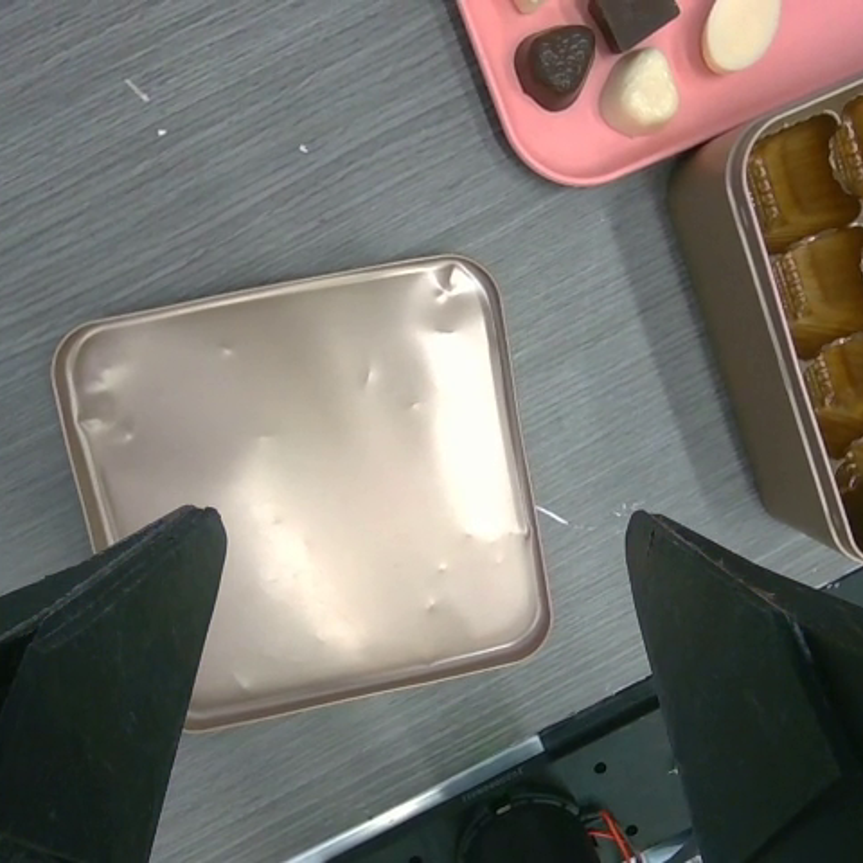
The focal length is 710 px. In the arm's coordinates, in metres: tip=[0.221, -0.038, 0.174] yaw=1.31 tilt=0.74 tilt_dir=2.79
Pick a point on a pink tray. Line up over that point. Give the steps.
Pink tray: at (829, 40)
Where the gripper would land: (395, 425)
Offset right in the image ≈ 0.183 m
Offset up in the image ≈ 0.163 m
Image right, in the arm's axes = (cos(yaw), sin(yaw)) = (cos(1.31), sin(1.31)) = (0.258, 0.966)
Image up, in the arm's axes = (-sin(yaw), cos(yaw)) = (-0.966, 0.258)
Move = offset right × image right + offset up × image up = 0.183 × (0.258, 0.966) + 0.163 × (-0.966, 0.258) = (-0.110, 0.219) m
Goal = tip + move = (0.221, -0.038) + (-0.110, 0.219) = (0.111, 0.181) m
Distance to move = √((-0.110)² + 0.219²) = 0.245 m
Lined up before moving (within 0.02 m)? 0.245 ≥ 0.02, so no
